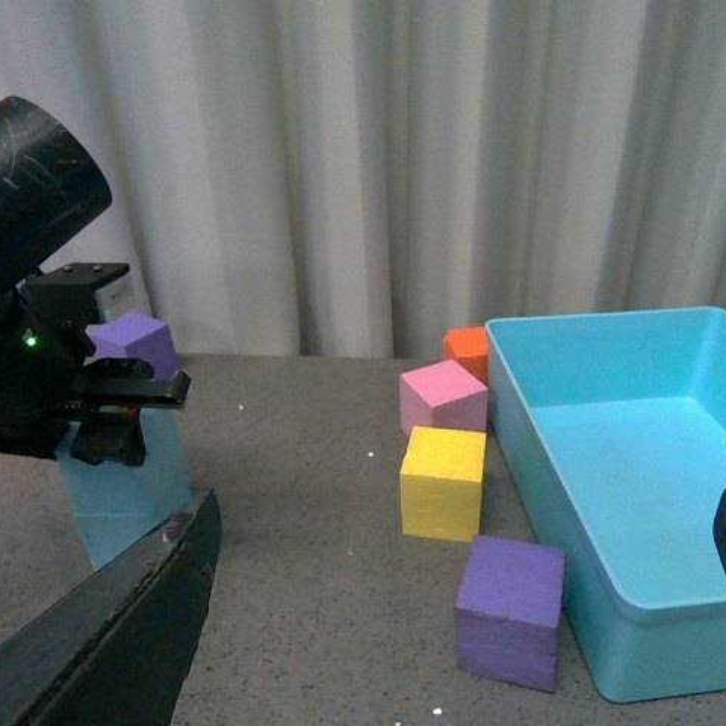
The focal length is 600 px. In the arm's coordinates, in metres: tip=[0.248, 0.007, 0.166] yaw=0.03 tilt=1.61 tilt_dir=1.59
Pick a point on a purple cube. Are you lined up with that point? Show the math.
Purple cube: pixel (511, 590)
Where the gripper would land, going straight down: below the image
Gap right in the image ≈ 0.048 m
Gap up in the image ≈ 0.171 m
Image right, in the arm's axes = (cos(yaw), sin(yaw)) = (cos(0.03), sin(0.03)) = (1.000, 0.030)
Image up, in the arm's axes = (-sin(yaw), cos(yaw)) = (-0.030, 1.000)
Move = gap right × image right + gap up × image up = 0.048 × (1.000, 0.030) + 0.171 × (-0.030, 1.000) = (0.043, 0.172) m
Goal = tip + move = (0.248, 0.007) + (0.043, 0.172) = (0.291, 0.179) m
Distance to move = √(0.043² + 0.172²) = 0.177 m
Lined up (within 0.02 m)? 0.177 ≥ 0.02, so no
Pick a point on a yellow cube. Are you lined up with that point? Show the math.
Yellow cube: pixel (440, 477)
Where the gripper would land, going straight down: below the image
Gap right in the image ≈ 0.012 m
Gap up in the image ≈ 0.269 m
Image right, in the arm's axes = (cos(yaw), sin(yaw)) = (cos(0.03), sin(0.03)) = (1.000, 0.030)
Image up, in the arm's axes = (-sin(yaw), cos(yaw)) = (-0.030, 1.000)
Move = gap right × image right + gap up × image up = 0.012 × (1.000, 0.030) + 0.269 × (-0.030, 1.000) = (0.004, 0.269) m
Goal = tip + move = (0.248, 0.007) + (0.004, 0.269) = (0.252, 0.276) m
Distance to move = √(0.004² + 0.269²) = 0.269 m
Lined up (within 0.02 m)? 0.269 ≥ 0.02, so no
